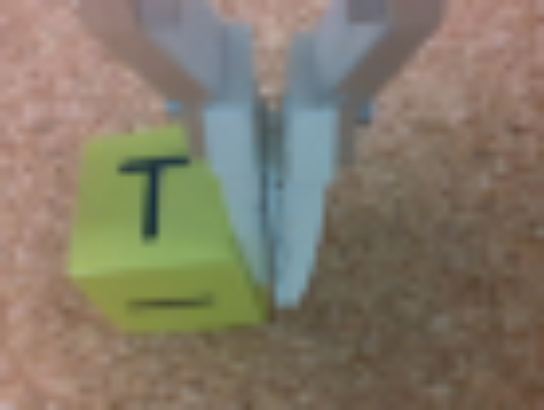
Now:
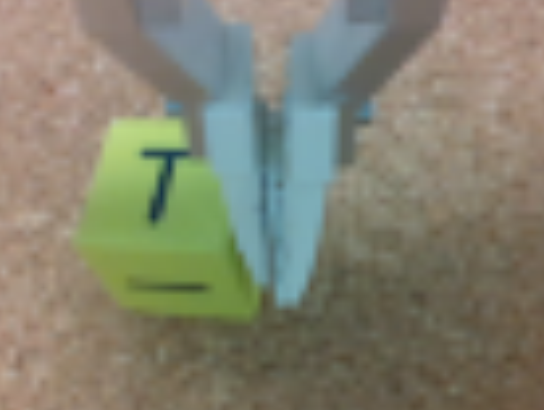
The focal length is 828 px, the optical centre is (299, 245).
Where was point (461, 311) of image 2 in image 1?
[305, 318]
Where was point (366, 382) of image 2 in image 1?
[217, 404]
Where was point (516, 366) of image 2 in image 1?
[362, 366]
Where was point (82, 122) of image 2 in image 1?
out of view
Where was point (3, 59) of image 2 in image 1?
out of view
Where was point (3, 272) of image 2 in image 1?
out of view
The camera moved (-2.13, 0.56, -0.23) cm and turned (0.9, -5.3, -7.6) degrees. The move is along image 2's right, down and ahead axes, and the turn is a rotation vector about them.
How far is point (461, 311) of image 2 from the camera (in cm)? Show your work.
Match in image 1: (305, 318)
Lens distortion: small
Corrected for the turn = (305, 318) rotated by (-0.9, 5.3, 7.6) degrees = (371, 337)
Parallax in x = 371 − 461 = -90 px
Pixels from centre = 371 − 299 = 72 px
Depth = (focal length × move right − pixels from centre × move ahead) ÷ parallax = (828 × (-2.13) − 72 × (-0.23)) ÷ (-90) = (-1763.64 − (-16.56)) ÷ (-90) = -1747.08 ÷ (-90) = 19.4 cm
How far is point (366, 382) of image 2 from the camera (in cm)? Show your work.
Match in image 1: (217, 404)
Lens distortion: small
Corrected for the turn = (217, 404) rotated by (-0.9, 5.3, 7.6) degrees = (272, 409)
Parallax in x = 272 − 366 = -94 px
Pixels from centre = 272 − 299 = -27 px
Depth = (focal length × move right − pixels from centre × move ahead) ÷ parallax = (828 × (-2.13) − (-27) × (-0.23)) ÷ (-94) = (-1763.64 − 6.21) ÷ (-94) = -1769.85 ÷ (-94) = 18.8 cm
